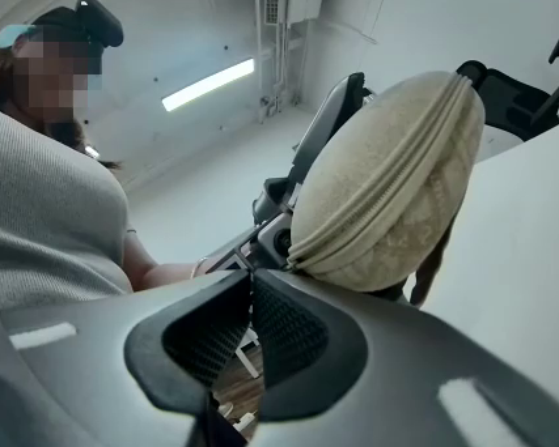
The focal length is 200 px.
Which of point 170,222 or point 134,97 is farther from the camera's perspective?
point 170,222

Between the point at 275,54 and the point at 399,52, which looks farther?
the point at 275,54

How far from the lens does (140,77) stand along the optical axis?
1.513 meters

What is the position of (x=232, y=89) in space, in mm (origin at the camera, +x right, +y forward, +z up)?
(-676, 2413, 1971)

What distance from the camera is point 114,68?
48.30 inches

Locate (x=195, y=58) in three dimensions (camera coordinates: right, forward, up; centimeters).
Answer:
(-100.4, 171.4, 198.7)

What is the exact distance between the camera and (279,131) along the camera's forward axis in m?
3.174

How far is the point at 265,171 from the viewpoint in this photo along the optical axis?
3041 mm

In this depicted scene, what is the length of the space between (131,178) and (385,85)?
394.3 cm

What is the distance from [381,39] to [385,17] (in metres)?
0.257

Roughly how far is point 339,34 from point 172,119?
103.28 inches

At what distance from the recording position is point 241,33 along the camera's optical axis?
173.7 cm

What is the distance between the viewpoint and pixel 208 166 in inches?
118.37

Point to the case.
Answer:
[389,179]

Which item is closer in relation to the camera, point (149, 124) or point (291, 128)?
point (149, 124)

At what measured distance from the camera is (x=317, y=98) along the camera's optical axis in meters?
2.956

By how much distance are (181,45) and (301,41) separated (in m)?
1.761

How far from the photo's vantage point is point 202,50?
167.5 centimetres
